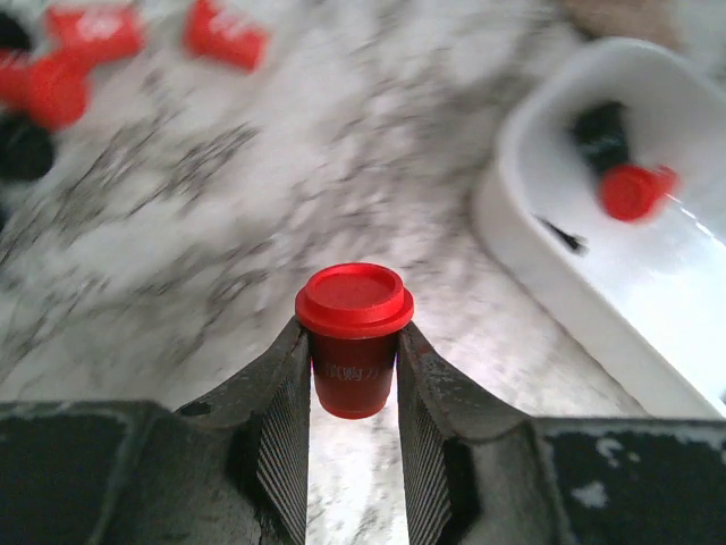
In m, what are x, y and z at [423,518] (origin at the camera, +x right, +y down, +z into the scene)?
(0.012, 0.046, 0.084)

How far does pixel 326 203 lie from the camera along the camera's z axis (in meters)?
0.265

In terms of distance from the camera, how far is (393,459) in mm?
231

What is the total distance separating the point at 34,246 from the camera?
0.228 meters

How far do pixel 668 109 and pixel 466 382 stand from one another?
287 mm

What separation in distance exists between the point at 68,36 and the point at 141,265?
0.414 ft

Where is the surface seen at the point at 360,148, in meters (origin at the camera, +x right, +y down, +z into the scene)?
(-0.002, -0.079, 0.280)

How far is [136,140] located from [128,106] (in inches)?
0.92

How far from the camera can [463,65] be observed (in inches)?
12.43

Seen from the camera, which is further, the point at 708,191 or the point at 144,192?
the point at 708,191

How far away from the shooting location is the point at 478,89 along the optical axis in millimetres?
312

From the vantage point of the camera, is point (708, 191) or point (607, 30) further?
point (607, 30)

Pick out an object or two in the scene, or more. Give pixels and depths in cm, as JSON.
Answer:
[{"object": "marble table", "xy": [227, 227], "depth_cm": 25.0}, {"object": "white basket", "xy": [516, 227], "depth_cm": 22.6}, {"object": "red capsule", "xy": [354, 308], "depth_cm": 12.5}]

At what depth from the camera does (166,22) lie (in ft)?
0.920

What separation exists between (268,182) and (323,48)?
10.8cm

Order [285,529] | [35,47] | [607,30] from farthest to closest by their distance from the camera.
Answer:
[607,30] > [35,47] > [285,529]

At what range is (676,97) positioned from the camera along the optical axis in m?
0.274

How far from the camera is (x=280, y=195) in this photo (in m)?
0.261
